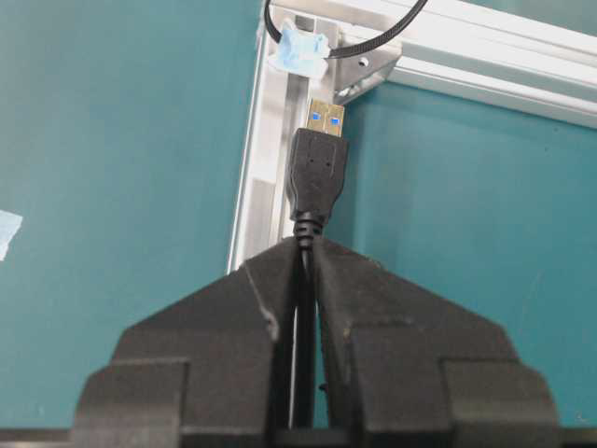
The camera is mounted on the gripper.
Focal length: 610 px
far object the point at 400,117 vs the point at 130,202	point at 400,117
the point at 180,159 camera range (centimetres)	23.3
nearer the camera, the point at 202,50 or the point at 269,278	point at 269,278
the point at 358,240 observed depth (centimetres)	23.8
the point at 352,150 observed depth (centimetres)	25.3
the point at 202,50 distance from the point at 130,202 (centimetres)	7.5
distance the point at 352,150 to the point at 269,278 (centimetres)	15.1
